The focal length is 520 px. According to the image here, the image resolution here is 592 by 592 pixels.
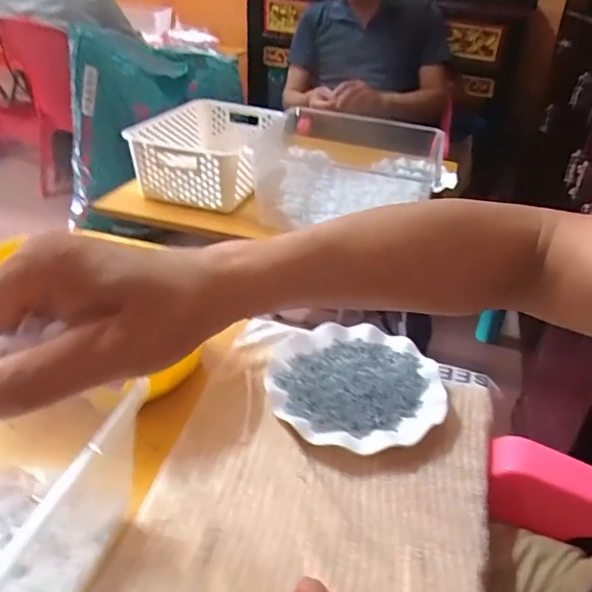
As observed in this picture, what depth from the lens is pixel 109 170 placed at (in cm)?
167.7

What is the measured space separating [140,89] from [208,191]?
2.676 ft

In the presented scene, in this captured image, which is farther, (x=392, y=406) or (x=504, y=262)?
(x=392, y=406)

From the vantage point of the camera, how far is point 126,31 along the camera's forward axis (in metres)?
1.692

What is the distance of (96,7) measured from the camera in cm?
163.5

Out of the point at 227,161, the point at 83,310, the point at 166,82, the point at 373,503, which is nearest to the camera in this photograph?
the point at 83,310

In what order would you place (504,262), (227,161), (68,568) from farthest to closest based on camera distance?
(227,161), (68,568), (504,262)

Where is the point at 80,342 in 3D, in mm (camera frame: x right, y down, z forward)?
(-88, 19, 225)

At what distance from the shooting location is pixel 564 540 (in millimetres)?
488

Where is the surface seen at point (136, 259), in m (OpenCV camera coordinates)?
(-0.070, -0.016, 0.241)

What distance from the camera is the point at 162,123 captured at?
1.024m

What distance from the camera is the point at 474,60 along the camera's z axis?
1651mm

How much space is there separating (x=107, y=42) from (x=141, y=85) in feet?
0.452

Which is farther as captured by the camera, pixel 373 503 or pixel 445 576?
pixel 373 503

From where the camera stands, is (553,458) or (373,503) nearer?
(373,503)

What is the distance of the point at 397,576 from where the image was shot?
1.276 ft

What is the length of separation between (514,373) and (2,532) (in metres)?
1.331

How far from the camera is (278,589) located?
15.08 inches

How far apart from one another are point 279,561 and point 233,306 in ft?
0.767

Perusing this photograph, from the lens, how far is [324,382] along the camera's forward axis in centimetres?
54.9

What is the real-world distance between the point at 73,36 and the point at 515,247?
59.65 inches

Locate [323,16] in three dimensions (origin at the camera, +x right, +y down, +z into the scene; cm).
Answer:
(8.6, -82.4, 151.8)

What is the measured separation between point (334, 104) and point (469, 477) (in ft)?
3.749
